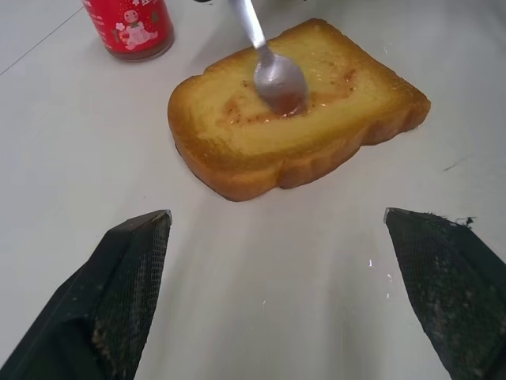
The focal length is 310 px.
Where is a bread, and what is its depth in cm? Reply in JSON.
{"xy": [245, 150], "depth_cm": 16.6}
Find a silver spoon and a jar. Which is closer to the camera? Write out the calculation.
Silver spoon: at (280, 82), depth ≈ 17.3 cm
Jar: at (134, 28), depth ≈ 22.6 cm
Comparison: 17.3 < 22.6
Closer: silver spoon
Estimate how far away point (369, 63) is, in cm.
19.2
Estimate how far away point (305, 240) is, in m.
0.158
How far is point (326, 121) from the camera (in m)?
0.171
